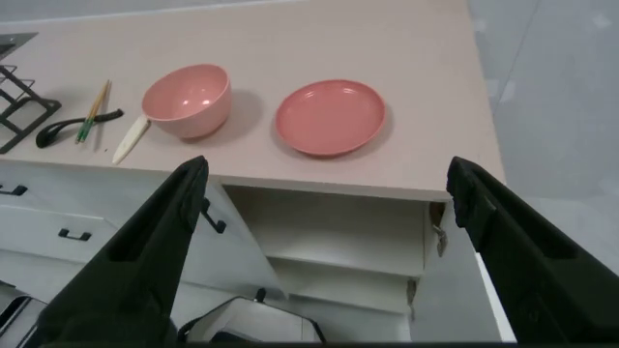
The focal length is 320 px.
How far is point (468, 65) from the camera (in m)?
0.515
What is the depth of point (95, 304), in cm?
6.3
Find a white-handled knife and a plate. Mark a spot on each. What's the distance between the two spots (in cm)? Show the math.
White-handled knife: pixel (138, 129), depth ≈ 56.2 cm
Plate: pixel (330, 117), depth ≈ 49.9 cm
Gap across the image ≈ 33.8 cm
Depth gap = 56.2 - 49.9 = 6.3 cm
Distance = √(gap across the image² + depth gap²) = √(33.8² + 6.3²) = 34.4 cm
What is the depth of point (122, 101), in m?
0.639
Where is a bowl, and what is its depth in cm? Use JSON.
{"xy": [188, 98], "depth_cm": 55.5}
